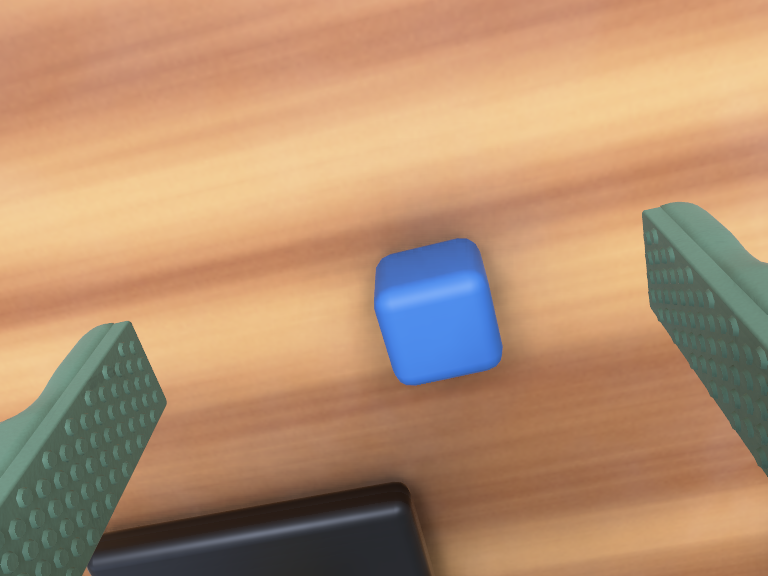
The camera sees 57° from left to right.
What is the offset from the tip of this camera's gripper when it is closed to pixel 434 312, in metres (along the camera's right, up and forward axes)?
(0.014, -0.002, 0.054)

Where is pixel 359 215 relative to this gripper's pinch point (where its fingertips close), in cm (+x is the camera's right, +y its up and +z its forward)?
(-0.8, 2.8, 7.8)

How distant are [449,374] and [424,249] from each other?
4.0cm

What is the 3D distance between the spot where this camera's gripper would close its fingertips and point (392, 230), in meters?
0.083

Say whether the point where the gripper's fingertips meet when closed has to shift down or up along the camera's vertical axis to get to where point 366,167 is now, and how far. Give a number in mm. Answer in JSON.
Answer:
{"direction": "up", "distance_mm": 42}

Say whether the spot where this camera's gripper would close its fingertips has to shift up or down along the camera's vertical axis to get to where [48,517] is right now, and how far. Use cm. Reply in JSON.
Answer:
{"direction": "down", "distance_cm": 3.0}

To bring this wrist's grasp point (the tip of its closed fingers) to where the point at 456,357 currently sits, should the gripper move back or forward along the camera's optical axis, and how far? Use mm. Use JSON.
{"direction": "forward", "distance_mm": 61}

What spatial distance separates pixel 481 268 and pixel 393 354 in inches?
1.42

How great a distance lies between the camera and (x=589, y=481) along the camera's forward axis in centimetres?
27.0

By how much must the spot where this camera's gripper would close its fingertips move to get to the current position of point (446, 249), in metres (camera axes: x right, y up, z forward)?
(0.018, 0.017, 0.070)

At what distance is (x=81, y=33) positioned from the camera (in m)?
0.201

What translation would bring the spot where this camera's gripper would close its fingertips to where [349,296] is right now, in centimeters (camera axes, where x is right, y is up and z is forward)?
(-1.2, 0.3, 9.1)

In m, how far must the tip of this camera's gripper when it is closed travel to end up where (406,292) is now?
0.055

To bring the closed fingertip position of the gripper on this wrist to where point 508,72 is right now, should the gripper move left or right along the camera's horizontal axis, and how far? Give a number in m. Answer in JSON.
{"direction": "right", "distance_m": 0.035}

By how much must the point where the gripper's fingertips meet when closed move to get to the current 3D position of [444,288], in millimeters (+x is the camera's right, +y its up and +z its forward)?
(16, 5, 52)

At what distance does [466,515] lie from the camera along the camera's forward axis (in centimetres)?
27.9

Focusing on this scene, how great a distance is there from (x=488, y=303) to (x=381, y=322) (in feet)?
0.102

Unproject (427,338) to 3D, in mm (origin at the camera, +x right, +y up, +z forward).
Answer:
(13, -15, 204)

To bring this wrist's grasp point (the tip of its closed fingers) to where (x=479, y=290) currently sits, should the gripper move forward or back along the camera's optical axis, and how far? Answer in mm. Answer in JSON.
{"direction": "forward", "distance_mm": 52}

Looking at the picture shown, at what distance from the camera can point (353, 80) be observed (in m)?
0.205
